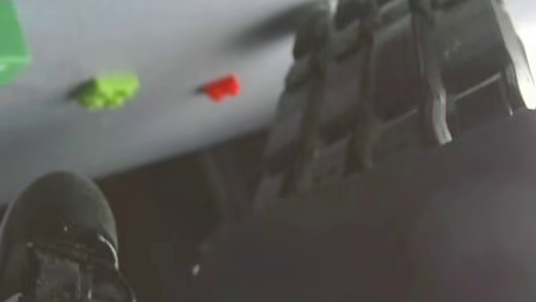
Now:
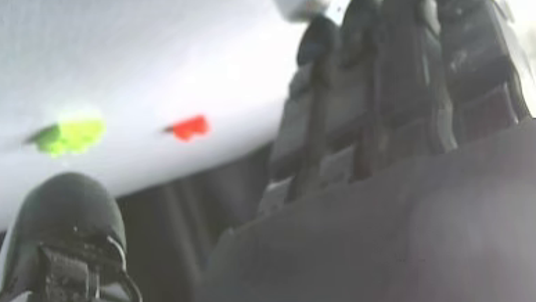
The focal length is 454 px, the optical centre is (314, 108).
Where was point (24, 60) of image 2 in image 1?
[56, 9]
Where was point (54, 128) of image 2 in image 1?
[92, 82]
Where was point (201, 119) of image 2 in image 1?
[231, 80]
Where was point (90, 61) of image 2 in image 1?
[117, 12]
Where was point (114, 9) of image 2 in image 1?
out of view
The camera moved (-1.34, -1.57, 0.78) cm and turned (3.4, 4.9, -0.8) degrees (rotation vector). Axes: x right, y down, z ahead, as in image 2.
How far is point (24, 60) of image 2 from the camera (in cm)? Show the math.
Same point in image 1: (56, 9)
Lens distortion: small
With the camera's turn undone = (56, 9) rotated by (-3.4, -4.9, 0.8) degrees = (7, 28)
Disparity in y = 28 - 60 = -32 px
Pixels from centre = 28 - 108 = -80 px
Depth = (focal length * move down - pixels from centre * move ahead) / disparity = (454 * (-1.57) - (-80) * 0.78) / (-32) = (-712.78 - (-62.4)) / (-32) = -650.38 / (-32) = 20.3 cm
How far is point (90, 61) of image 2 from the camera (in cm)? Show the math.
Same point in image 1: (117, 12)
Lens distortion: small
With the camera's turn undone = (117, 12) rotated by (-3.4, -4.9, 0.8) degrees = (73, 33)
Disparity in y = 33 - 61 = -28 px
Pixels from centre = 33 - 108 = -75 px
Depth = (focal length * move down - pixels from centre * move ahead) / disparity = (454 * (-1.57) - (-75) * 0.78) / (-28) = (-712.78 - (-58.5)) / (-28) = -654.28 / (-28) = 23.4 cm
